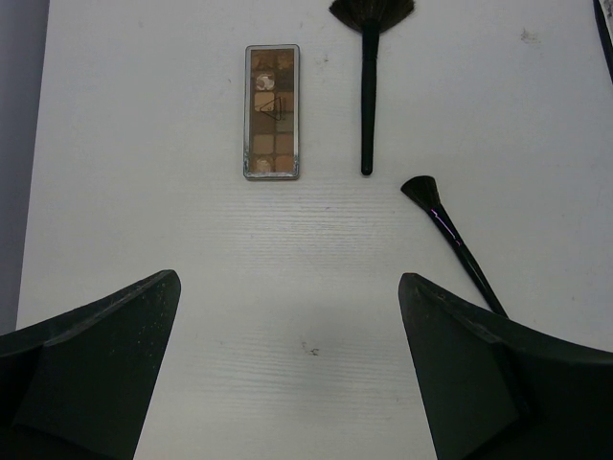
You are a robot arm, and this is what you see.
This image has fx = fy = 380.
(1) Find out if the black fan brush at (366, 86) is farther than 71 centimeters from the camera
(A) Yes
(B) No
Solution: B
(2) Looking at this photo, what's the depth of the small black brush at (450, 241)?
(A) 15.2 centimeters
(B) 71.6 centimeters
(C) 33.0 centimeters
Solution: C
(3) Report the depth value at the spot at (125, 57).
(A) 37.1 centimeters
(B) 70.8 centimeters
Solution: A
